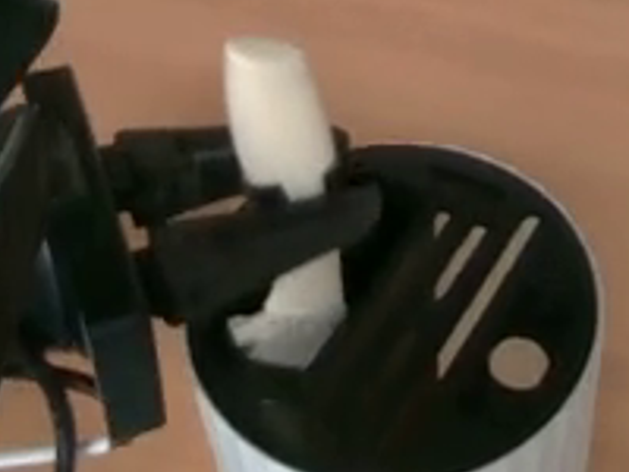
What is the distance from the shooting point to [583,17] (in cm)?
75.2

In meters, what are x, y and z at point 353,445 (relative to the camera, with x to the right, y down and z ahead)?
(0.013, 0.070, 0.350)

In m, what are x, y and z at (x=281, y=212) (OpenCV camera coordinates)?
(-0.011, -0.008, 0.335)

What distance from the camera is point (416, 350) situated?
367 mm

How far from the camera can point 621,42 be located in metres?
0.734

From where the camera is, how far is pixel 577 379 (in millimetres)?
351

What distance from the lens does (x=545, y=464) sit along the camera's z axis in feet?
1.177

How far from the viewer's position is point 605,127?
27.57 inches

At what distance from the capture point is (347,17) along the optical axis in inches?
31.27

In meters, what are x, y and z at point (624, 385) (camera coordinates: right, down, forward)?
(0.170, 0.082, 0.563)

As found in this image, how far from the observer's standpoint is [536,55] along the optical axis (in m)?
0.751

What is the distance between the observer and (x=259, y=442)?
35.2 centimetres
